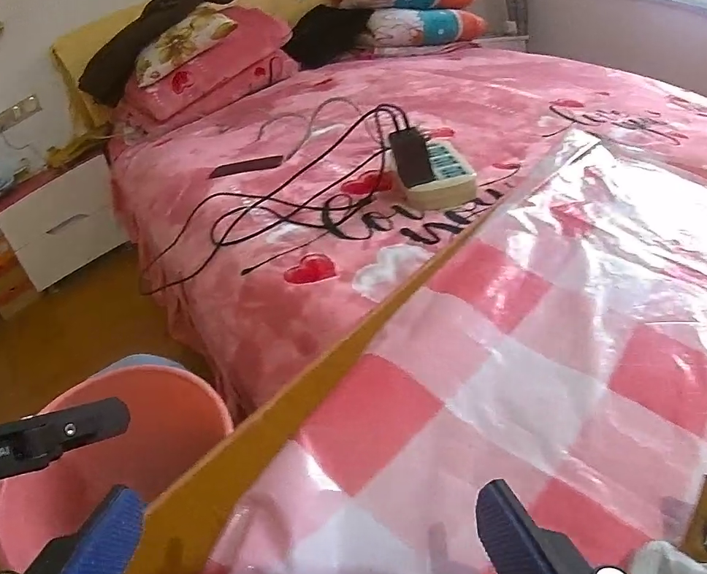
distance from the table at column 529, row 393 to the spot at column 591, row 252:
13.2 centimetres.
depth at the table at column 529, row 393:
18.3 centimetres.
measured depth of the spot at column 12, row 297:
149.0 centimetres.
